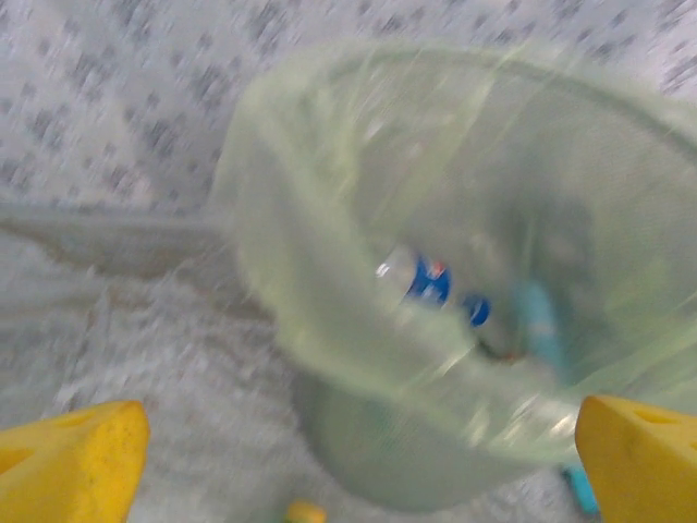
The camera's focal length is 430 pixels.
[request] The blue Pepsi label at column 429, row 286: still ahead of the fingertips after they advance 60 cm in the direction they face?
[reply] no
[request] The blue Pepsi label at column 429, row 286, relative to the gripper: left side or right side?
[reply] right
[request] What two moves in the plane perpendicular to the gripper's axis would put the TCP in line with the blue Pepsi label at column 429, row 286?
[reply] 6.2 cm to the right / 10.8 cm down
